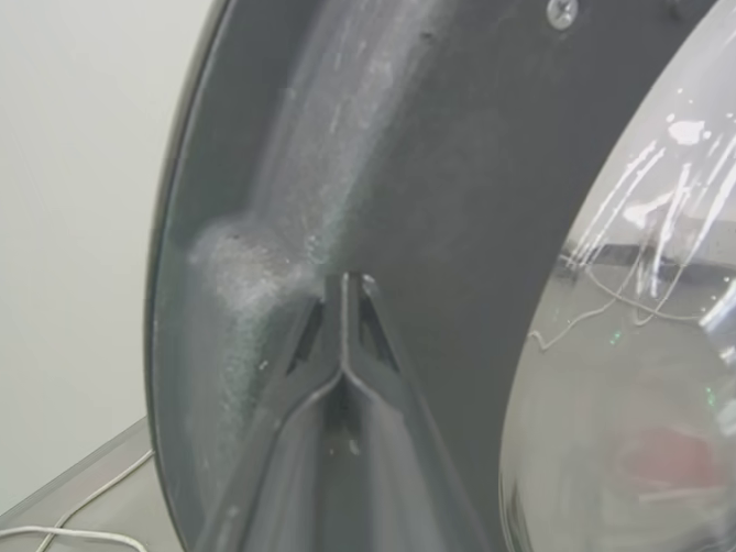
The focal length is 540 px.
Operator: Which of pixel [4, 370] and pixel [58, 512] is at the greater distance from the camera?
Robot: pixel [58, 512]
Operator: Work out which of pixel [101, 62] and pixel [72, 498] is closer to the camera.
Robot: pixel [101, 62]
Operator: Compared with pixel [97, 435], is pixel [22, 3] farther from the camera?
Robot: No.
Operator: How far apart, point to point, are pixel [22, 3] and pixel [97, 435]? (in inches) Digits only.
Robot: 22.3
